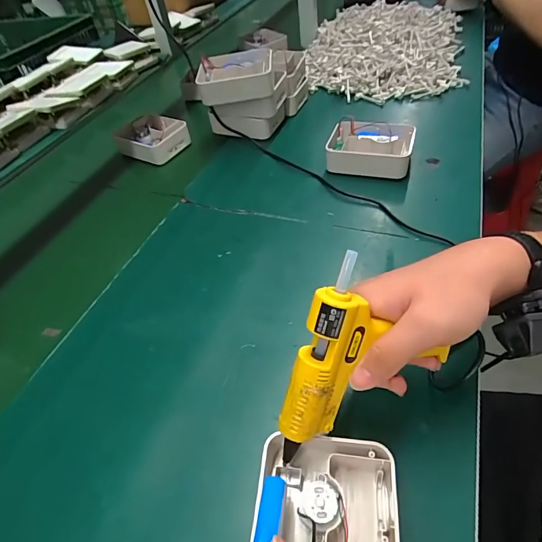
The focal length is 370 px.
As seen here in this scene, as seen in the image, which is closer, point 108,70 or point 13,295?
point 13,295

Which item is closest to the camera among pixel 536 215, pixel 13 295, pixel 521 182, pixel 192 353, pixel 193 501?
pixel 193 501

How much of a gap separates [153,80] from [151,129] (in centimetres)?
43.7

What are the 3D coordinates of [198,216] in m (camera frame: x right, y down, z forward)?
(-0.110, -0.083, 0.556)

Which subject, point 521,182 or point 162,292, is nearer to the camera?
point 162,292

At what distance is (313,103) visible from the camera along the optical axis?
78.8 centimetres

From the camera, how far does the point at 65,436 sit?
35.1 cm

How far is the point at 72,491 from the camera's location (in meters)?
0.321

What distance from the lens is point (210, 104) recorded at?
63.2 cm

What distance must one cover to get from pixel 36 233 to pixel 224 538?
52.8cm

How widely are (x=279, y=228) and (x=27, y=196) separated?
0.612 m

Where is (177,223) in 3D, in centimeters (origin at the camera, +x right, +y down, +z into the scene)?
(-14.1, -7.1, 55.2)

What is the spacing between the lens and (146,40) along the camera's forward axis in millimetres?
1114

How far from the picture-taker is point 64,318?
57.1 centimetres

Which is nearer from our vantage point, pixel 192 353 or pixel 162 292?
pixel 192 353

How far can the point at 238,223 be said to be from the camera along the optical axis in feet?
1.760

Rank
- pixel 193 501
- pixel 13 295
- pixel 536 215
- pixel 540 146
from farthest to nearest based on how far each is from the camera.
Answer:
pixel 536 215 > pixel 540 146 > pixel 13 295 > pixel 193 501

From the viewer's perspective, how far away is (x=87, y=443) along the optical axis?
34.8 centimetres

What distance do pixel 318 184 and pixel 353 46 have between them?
490mm

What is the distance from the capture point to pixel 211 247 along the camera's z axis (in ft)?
1.667

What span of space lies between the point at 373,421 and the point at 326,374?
124 millimetres

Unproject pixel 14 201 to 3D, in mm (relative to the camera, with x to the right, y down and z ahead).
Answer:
(-548, -148, 780)

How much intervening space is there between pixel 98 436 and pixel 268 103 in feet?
1.802
